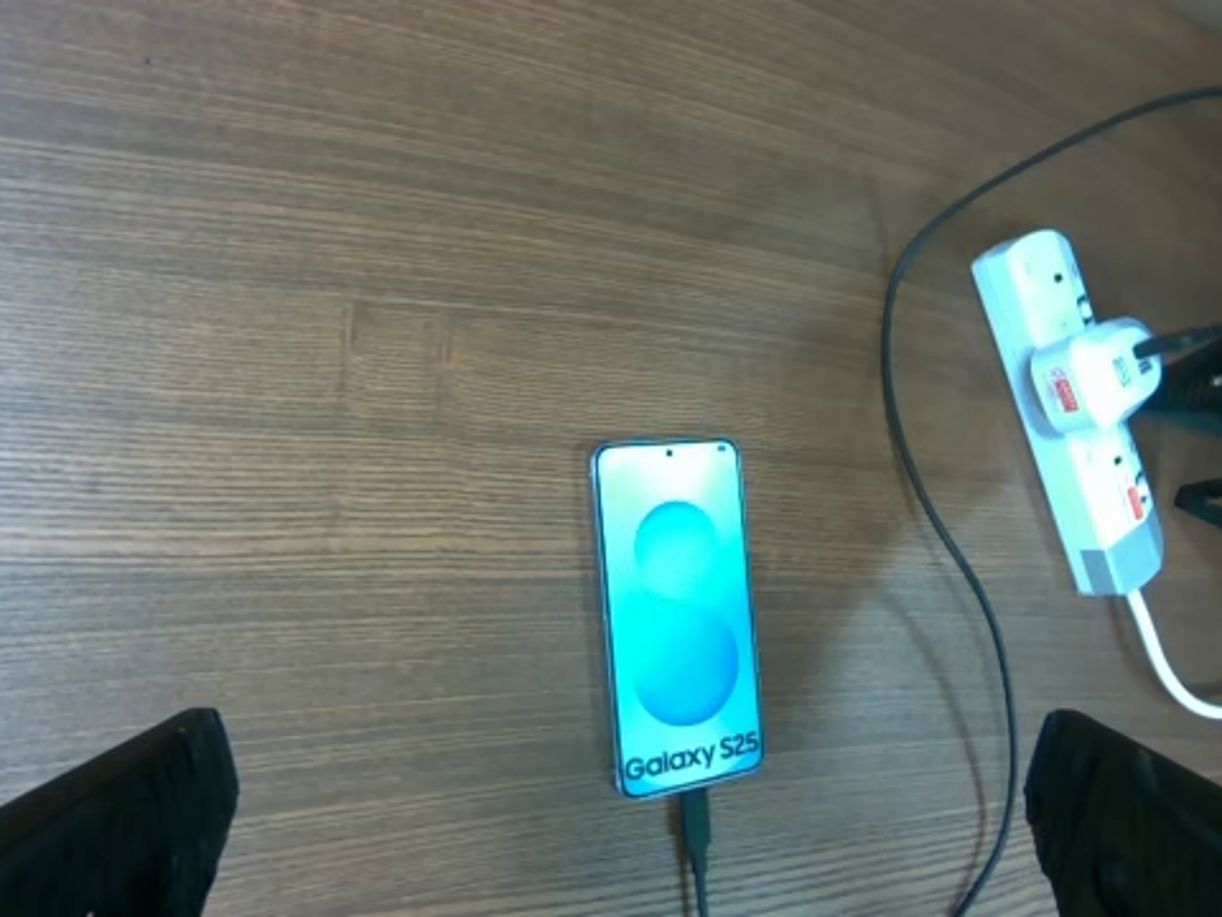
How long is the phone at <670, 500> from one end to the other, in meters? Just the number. 0.145
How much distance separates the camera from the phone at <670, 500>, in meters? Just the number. 0.355
